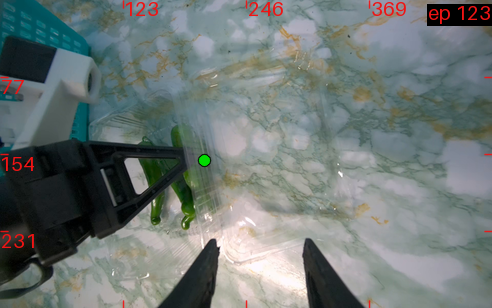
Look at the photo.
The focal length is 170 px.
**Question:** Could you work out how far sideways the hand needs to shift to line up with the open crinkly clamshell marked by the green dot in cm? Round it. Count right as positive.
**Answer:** -6

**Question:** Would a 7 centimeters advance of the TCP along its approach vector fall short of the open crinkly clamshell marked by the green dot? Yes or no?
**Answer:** yes

